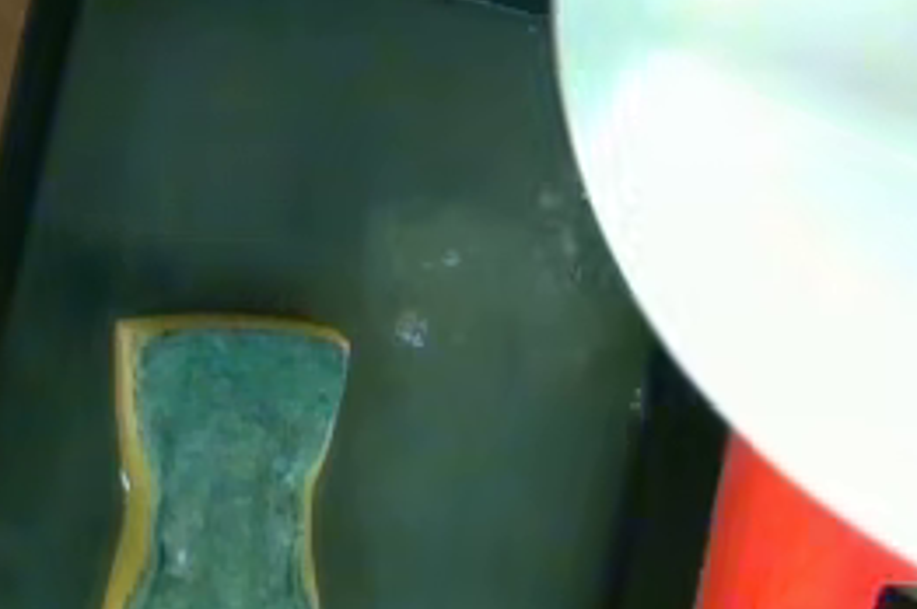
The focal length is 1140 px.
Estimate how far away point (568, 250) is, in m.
0.315
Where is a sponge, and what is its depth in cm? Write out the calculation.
Location: (229, 379)
Opposite edges: (125, 511), (310, 524)
Size in pixels = √((310 − 125)² + (524 − 511)²) = 185 px
True size ≈ 4.4 cm
Depth = focal length × true size ÷ size in pixels = 1140 × 4.4 ÷ 185 = 27.1 cm
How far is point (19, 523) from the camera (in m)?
0.284
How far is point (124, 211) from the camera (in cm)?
29.2
